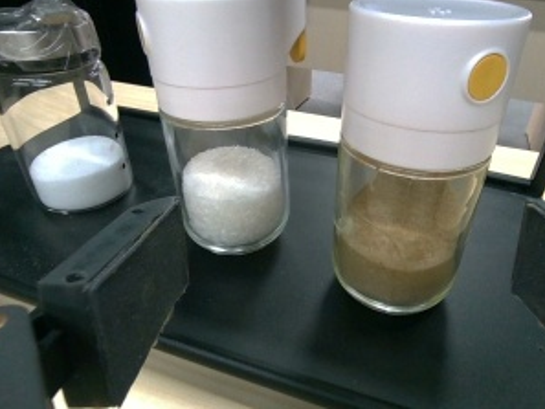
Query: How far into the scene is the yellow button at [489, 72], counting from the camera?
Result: 12.0 cm
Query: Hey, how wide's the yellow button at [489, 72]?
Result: 1.5 cm
